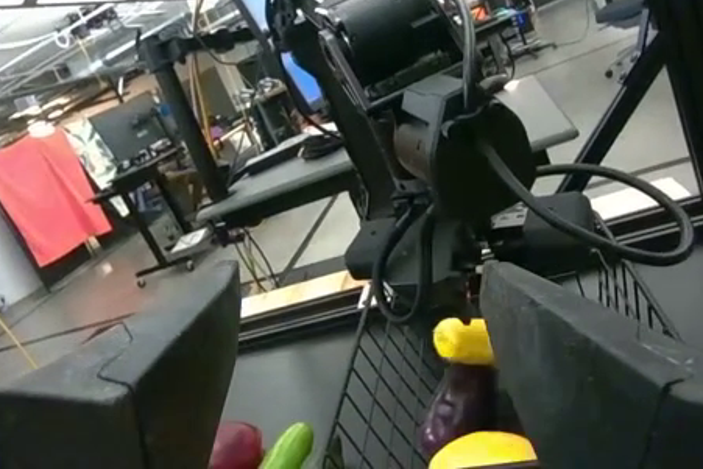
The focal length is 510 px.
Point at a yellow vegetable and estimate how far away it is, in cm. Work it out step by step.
Location: (463, 346)
Edges: (463, 324), (463, 363)
Size in the image = 363 - 324 = 39 px
Real size ≈ 3.5 cm
Depth = focal length × real size / size in the image = 510 × 3.5 / 39 = 45.8 cm
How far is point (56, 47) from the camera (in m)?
5.643
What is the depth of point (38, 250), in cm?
546.9
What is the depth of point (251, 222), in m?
1.134
